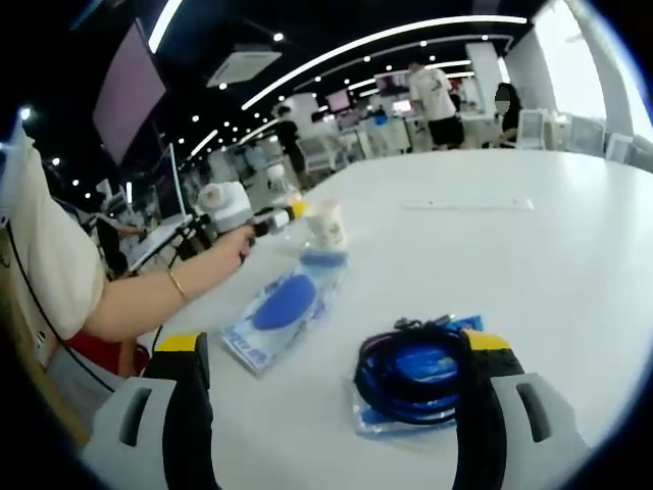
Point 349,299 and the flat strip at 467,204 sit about 0.317 metres from each other.
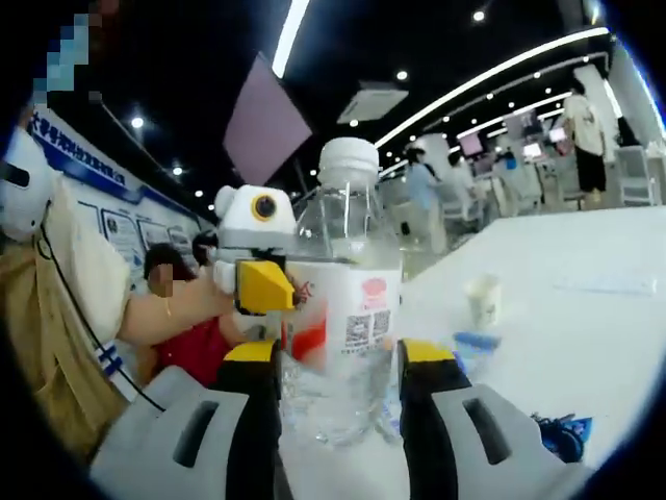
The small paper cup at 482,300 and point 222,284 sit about 0.371 metres from each other.
